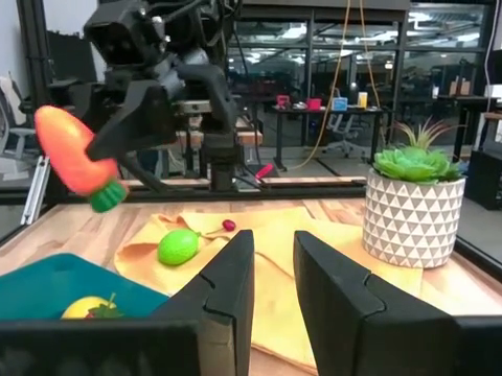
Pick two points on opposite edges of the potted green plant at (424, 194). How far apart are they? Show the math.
Actual size ≈ 12.4 cm
Opposite edges: (368, 189), (461, 198)
Size in the image = sqrt((461 - 368)^2 + (198 - 189)^2) = 93 px
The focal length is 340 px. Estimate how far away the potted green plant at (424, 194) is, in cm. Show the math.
Distance = focal length * actual size / size in the image = 340 * 12.4 / 93 = 45.3 cm
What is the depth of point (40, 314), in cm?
36.4
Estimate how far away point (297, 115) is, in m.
4.729
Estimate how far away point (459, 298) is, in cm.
41.8
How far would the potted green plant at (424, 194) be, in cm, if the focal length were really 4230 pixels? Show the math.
Distance = focal length * actual size / size in the image = 4230 * 12.4 / 93 = 564.0 cm
